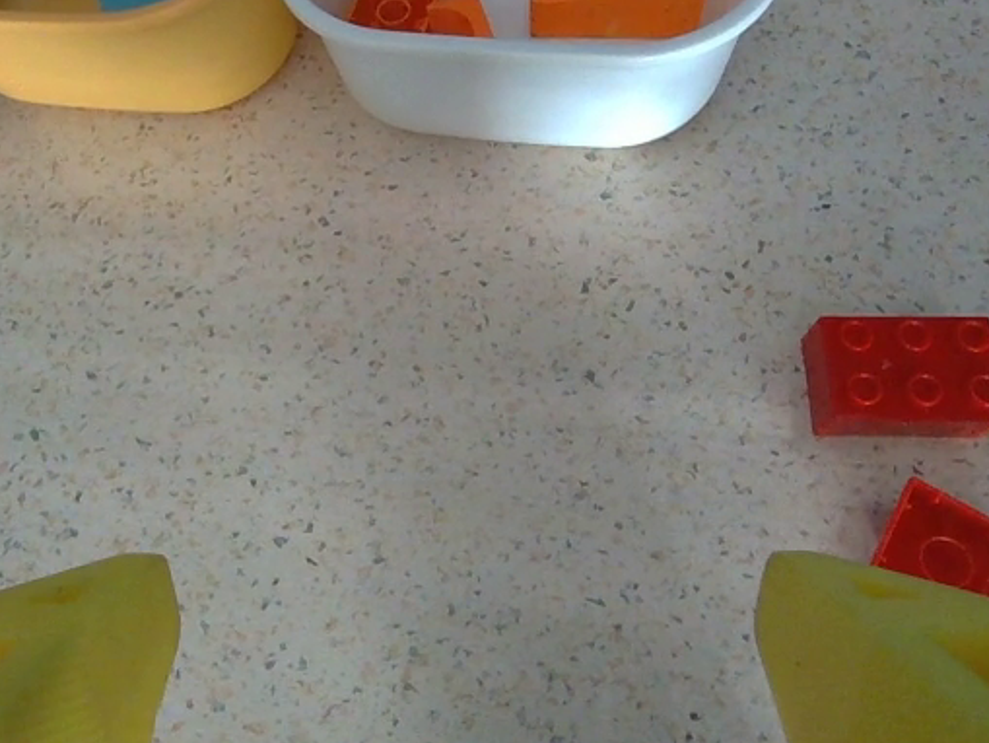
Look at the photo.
Which half of the frame is the better place to drop a tool that must not touch the red lego at (920, 378), right or left?
=> left
Suppose the planner mirrors the frame horizontally. Which side, right or left, holds the red lego at (920, 378)?
=> left
